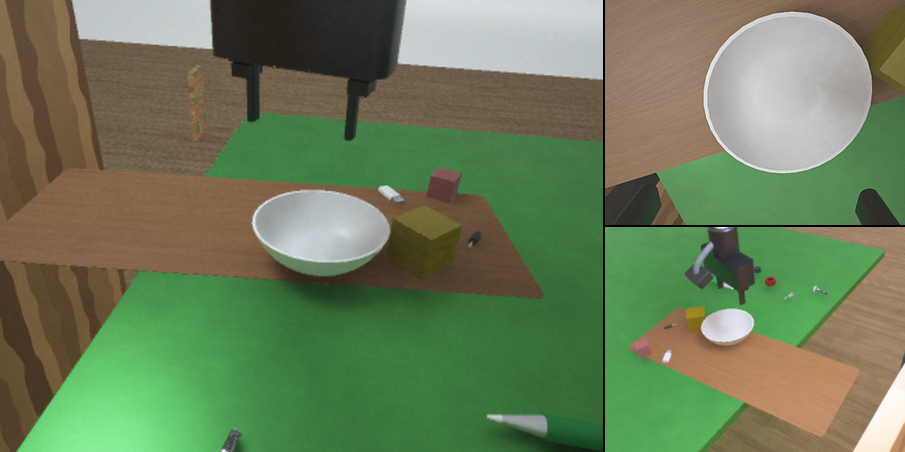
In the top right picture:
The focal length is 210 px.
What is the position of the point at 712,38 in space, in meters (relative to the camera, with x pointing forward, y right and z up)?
(0.208, -0.042, 0.071)

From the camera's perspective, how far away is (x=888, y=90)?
224mm

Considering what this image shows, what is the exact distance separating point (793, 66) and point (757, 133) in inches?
3.07

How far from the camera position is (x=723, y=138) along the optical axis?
0.20m

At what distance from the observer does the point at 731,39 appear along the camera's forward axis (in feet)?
0.55

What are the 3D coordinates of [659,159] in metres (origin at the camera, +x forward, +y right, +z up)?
(0.257, -0.118, -0.058)

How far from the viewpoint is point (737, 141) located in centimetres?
21.4

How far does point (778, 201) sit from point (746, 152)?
111mm

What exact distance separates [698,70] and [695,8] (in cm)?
5.6

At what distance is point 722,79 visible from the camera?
19.6 cm

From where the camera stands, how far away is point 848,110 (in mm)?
202

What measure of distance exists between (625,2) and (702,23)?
0.234 ft

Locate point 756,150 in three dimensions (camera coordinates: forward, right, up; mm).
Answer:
(220, 1, -40)

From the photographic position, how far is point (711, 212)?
288 millimetres

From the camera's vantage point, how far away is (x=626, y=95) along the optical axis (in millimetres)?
229

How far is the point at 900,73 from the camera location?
167 millimetres
